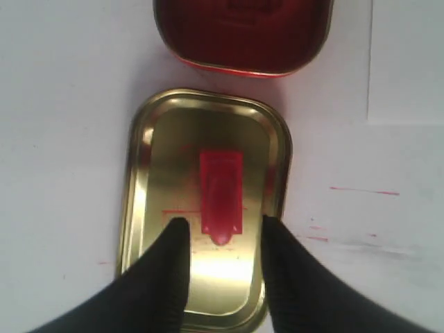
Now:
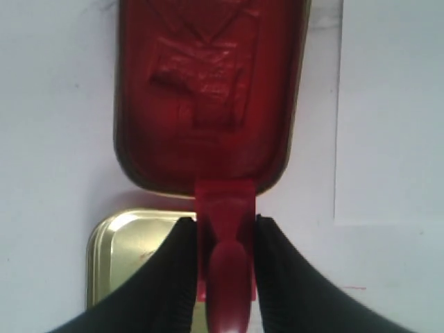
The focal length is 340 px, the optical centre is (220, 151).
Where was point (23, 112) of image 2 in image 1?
out of view
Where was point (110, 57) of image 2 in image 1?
out of view
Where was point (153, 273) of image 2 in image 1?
on the gripper
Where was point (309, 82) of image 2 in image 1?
out of view
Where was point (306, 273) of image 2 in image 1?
on the gripper
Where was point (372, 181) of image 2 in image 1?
[407, 81]
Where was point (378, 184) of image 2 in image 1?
[413, 85]
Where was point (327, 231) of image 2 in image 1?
[360, 133]
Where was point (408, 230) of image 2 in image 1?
[442, 135]
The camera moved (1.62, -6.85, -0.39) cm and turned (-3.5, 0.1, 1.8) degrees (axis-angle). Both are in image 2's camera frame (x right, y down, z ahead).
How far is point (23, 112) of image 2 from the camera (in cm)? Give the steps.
Same point in image 1: out of view, so can't triangulate
Depth ≈ 17.7 cm
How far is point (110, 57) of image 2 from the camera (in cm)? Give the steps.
Same point in image 1: out of view, so can't triangulate
Depth ≈ 17.2 cm
